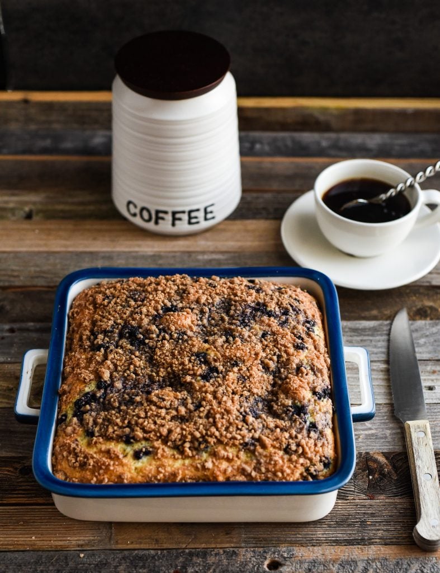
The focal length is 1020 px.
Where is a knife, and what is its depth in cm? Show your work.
Pixel: (415, 432)
Edges: (398, 311), (433, 550)
Apparent size = √((433 - 398)² + (550 - 311)²) = 242 px
True size ≈ 20.2 cm
Depth = focal length × true size / apparent size = 1020 × 20.2 / 242 = 85.1 cm
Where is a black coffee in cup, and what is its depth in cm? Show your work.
Pixel: (365, 192)
Edges: (323, 195), (410, 208)
Apparent size = √((410 - 323)² + (208 - 195)²) = 88 px
True size ≈ 8.5 cm
Depth = focal length × true size / apparent size = 1020 × 8.5 / 88 = 98.5 cm
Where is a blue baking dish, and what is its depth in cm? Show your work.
Pixel: (203, 493)
Edges: (20, 419), (372, 416)
Apparent size = √((372 - 20)² + (419 - 416)²) = 352 px
True size ≈ 27.4 cm
Depth = focal length × true size / apparent size = 1020 × 27.4 / 352 = 79.4 cm
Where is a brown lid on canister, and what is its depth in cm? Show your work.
Pixel: (173, 65)
Edges: (114, 65), (230, 62)
Apparent size = √((230 - 114)² + (65 - 62)²) = 116 px
True size ≈ 10.8 cm
Depth = focal length × true size / apparent size = 1020 × 10.8 / 116 = 95.0 cm
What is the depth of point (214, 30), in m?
1.12
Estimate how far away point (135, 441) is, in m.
0.78
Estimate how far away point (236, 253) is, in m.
1.03
